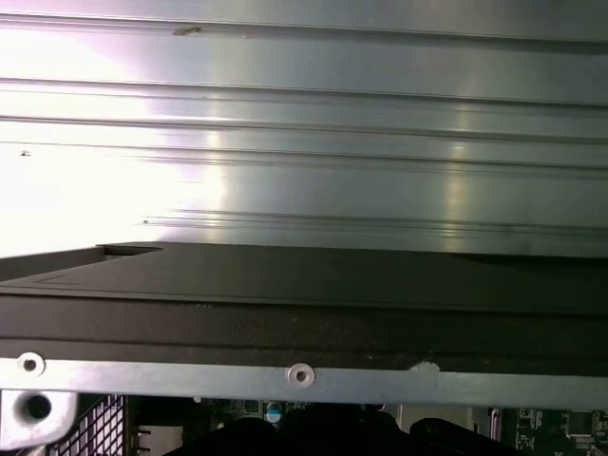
Q1. Which one is more in the foreground, the spot at (129, 73) or the spot at (440, 385)?
A1. The spot at (440, 385)

Q2. Estimate, in the real 3D scene, the distance from the spot at (129, 73) to the spot at (172, 80).
A2. About 1.1 inches

Q3. What distance is there between the spot at (501, 157) and the spot at (210, 246)?
A3. About 7.3 inches

Q4. Give me the direct distance from the spot at (440, 385) to the spot at (367, 371).
A4. About 0.6 inches

Q5. From the camera's point of view, is the spot at (172, 80) or the spot at (367, 371) farther away?
A5. The spot at (172, 80)

